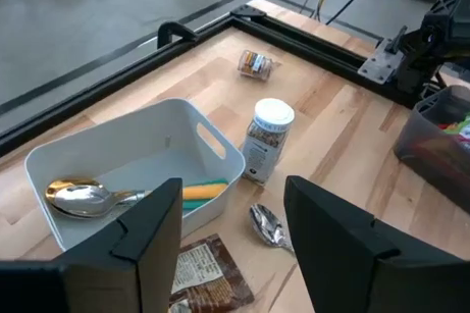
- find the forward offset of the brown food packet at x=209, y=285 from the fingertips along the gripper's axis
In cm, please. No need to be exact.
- 16 cm in the pointing direction.
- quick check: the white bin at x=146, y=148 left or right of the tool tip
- Left, judging by the image.
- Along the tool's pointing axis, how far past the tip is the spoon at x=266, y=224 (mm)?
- Roughly 215 mm.
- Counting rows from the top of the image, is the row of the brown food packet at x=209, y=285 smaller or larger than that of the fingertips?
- The row number is larger for the brown food packet at x=209, y=285.
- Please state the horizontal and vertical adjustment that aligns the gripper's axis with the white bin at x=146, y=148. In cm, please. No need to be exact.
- You'd move 9 cm left and 11 cm down.
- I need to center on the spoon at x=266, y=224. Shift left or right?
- Pretty sure it's right.
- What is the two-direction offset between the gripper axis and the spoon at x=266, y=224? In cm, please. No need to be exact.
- Move the gripper 6 cm right and 17 cm down.
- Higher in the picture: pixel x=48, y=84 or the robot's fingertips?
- In the picture, pixel x=48, y=84 appears higher than the robot's fingertips.
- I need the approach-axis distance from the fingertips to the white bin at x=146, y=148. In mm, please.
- About 301 mm along the axis.
